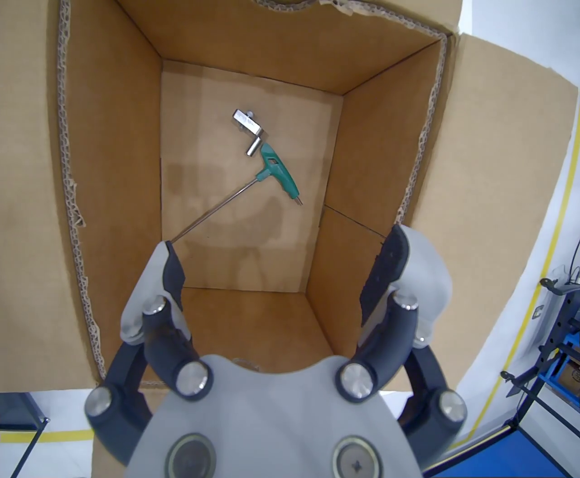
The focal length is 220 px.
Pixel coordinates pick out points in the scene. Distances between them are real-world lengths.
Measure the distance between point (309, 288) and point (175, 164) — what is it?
252 millimetres

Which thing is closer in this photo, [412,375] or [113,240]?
[412,375]

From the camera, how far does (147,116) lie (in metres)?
0.212

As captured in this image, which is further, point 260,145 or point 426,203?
point 260,145

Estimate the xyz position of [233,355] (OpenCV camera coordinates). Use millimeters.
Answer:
(-53, 133, 227)

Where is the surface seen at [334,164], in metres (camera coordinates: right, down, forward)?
(0.067, -0.087, 0.286)

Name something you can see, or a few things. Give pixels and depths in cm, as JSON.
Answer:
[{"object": "green T-handle hex key", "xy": [277, 174], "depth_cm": 27.2}]

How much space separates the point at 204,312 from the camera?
0.279 m

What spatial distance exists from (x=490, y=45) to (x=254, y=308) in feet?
1.113

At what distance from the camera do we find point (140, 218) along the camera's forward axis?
0.708 feet

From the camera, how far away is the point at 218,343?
0.781 feet

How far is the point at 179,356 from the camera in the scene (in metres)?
0.064

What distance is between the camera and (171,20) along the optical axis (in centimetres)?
15.3

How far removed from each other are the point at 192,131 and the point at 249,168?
3.07 inches

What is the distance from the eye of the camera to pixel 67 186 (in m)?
0.119

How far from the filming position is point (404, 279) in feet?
0.253

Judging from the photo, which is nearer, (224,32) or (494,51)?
(494,51)

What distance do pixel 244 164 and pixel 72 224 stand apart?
187 mm
